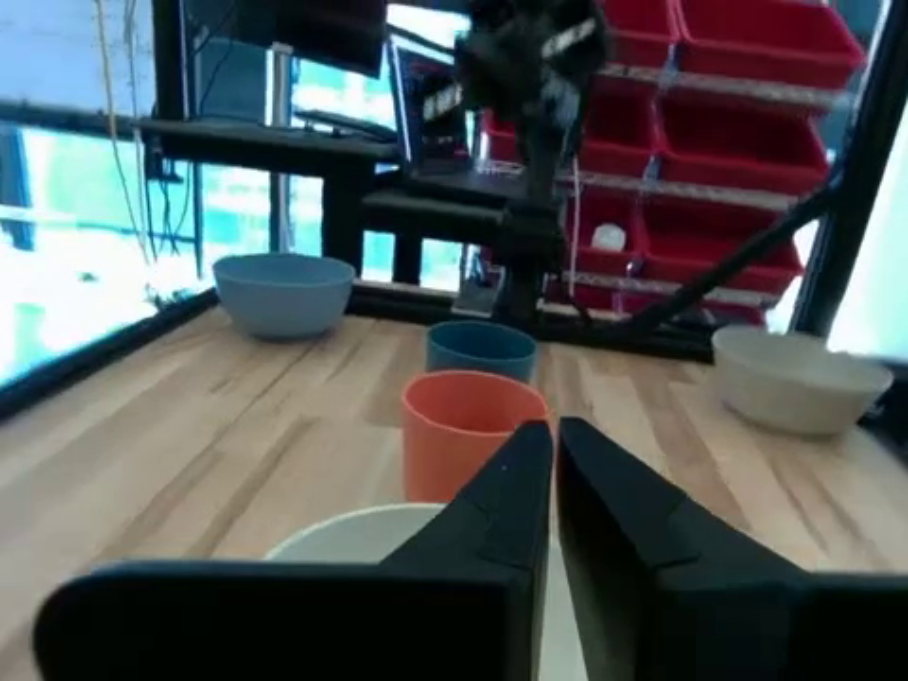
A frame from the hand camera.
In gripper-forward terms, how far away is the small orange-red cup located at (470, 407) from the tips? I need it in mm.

299

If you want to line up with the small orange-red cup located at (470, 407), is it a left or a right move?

left

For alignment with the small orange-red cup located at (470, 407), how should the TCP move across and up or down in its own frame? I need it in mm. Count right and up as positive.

[-25, -134]

